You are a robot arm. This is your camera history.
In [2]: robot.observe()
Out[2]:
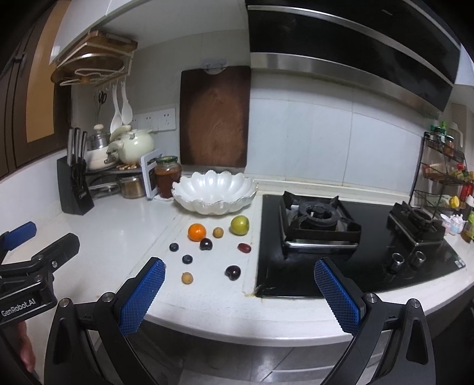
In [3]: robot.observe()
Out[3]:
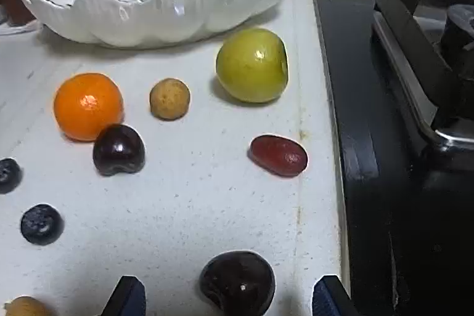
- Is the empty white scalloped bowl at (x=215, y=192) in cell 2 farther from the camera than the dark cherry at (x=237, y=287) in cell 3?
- yep
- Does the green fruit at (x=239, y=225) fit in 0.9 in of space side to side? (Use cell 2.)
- nope
